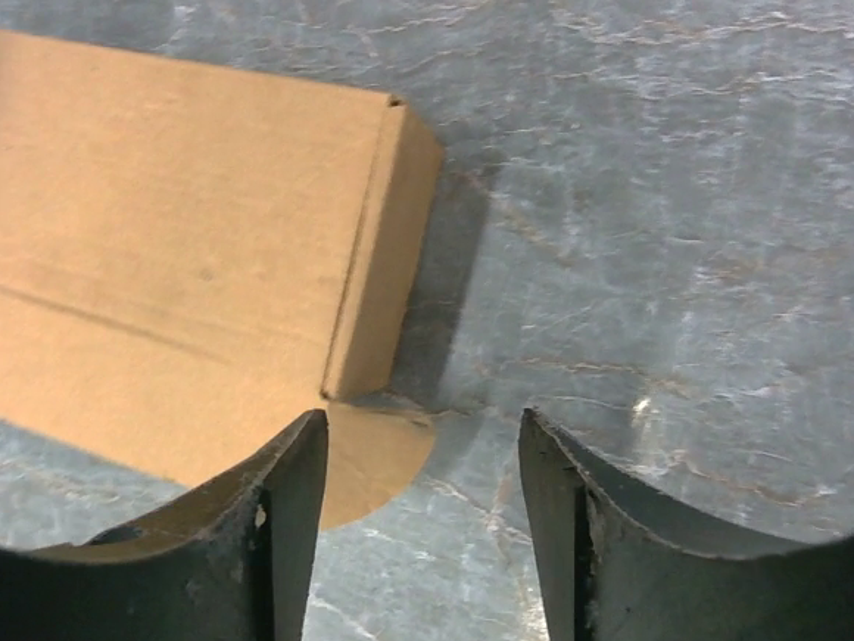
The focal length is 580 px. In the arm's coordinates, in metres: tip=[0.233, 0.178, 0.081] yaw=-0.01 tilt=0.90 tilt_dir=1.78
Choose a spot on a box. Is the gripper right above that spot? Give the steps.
Box: at (192, 236)
Spot straight below the gripper: (471, 400)
Gap right in the picture ≈ -0.081 m
Gap up in the picture ≈ 0.057 m
Picture right, in the arm's axes = (cos(yaw), sin(yaw)) = (cos(-0.01), sin(-0.01)) = (1.000, -0.010)
Picture up, in the arm's axes = (-sin(yaw), cos(yaw)) = (0.010, 1.000)
Move = gap right × picture right + gap up × picture up = -0.081 × (1.000, -0.010) + 0.057 × (0.010, 1.000) = (-0.080, 0.058) m
Goal = tip + move = (0.233, 0.178) + (-0.080, 0.058) = (0.153, 0.236) m
Distance to move = √((-0.080)² + 0.058²) = 0.099 m
Lined up (within 0.02 m)? 0.099 ≥ 0.02, so no
